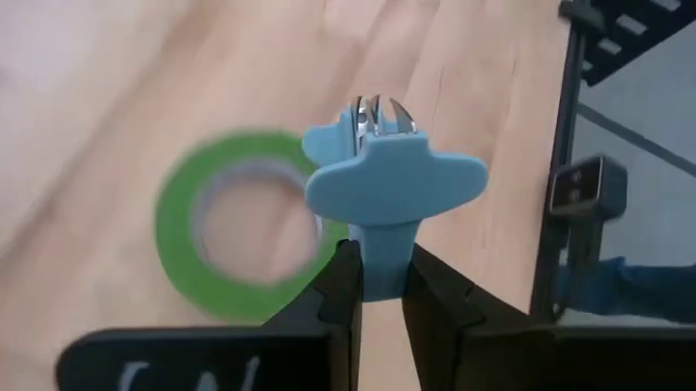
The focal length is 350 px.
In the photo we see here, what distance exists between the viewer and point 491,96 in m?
0.338

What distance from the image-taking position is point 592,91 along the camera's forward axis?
1.555 meters

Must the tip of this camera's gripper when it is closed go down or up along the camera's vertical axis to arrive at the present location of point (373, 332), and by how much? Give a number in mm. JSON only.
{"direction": "down", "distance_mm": 73}

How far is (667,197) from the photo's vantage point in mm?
1477

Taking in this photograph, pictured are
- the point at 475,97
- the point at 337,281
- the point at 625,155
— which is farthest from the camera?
the point at 625,155

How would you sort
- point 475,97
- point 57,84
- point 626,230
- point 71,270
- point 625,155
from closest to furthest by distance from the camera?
point 71,270
point 57,84
point 475,97
point 626,230
point 625,155

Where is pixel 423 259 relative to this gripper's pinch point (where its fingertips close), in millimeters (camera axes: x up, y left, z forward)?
(3, -9, -18)

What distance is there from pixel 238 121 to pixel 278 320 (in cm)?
22.8

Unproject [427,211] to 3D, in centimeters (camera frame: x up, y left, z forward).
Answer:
(-0.3, -1.8, 8.2)

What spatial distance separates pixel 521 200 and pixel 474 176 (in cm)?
25.6

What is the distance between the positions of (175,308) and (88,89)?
163 millimetres

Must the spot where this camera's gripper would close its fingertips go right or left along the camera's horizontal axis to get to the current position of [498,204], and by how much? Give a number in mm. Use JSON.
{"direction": "right", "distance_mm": 117}

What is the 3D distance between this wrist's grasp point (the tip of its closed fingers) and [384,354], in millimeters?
155

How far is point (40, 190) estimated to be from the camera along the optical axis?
0.215 m

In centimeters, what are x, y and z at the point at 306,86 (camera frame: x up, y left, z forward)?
(9.2, 3.6, 28.7)

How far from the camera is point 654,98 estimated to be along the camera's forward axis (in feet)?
5.447

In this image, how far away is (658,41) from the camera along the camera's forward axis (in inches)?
21.75

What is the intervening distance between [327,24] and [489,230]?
0.228 metres

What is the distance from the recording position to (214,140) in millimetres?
228

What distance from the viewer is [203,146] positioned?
0.226m

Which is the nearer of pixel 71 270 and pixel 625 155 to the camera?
pixel 71 270

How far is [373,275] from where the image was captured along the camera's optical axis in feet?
0.293

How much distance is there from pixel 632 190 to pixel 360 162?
1787mm

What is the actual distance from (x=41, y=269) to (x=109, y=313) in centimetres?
4.6

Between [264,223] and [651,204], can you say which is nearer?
[264,223]

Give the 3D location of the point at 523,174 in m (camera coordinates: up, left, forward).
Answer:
(0.022, -0.157, 0.319)

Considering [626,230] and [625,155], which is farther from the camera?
[625,155]
